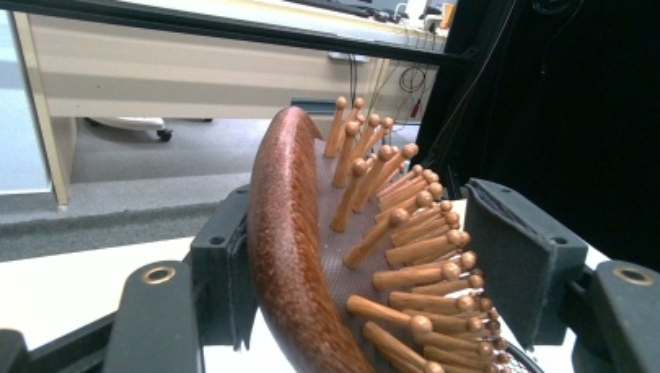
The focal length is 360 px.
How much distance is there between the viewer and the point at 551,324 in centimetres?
7.5

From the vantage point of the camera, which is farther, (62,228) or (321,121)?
(321,121)

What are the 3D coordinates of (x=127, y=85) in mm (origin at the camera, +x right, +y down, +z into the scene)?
(-638, -319, 1112)

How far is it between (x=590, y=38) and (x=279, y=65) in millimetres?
1032

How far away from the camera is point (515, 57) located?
1.251m

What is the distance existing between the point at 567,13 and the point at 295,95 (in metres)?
0.971

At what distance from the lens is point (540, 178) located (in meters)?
1.305

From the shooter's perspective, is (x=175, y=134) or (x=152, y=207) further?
(x=175, y=134)

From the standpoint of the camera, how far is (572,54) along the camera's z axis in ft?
3.838

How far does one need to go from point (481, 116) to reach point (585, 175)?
40.2 centimetres

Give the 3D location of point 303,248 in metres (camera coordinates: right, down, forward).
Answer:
(-0.005, 0.011, 0.062)

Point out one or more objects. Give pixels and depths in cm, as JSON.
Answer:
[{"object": "wooden paddle hairbrush", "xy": [290, 259], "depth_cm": 6.0}]

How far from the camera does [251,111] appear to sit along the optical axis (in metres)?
1.346

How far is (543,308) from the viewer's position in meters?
0.074

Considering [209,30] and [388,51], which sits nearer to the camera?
[209,30]

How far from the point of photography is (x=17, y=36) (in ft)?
2.980

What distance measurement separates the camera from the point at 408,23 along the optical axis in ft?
4.961

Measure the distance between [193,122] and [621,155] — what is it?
6.076 feet
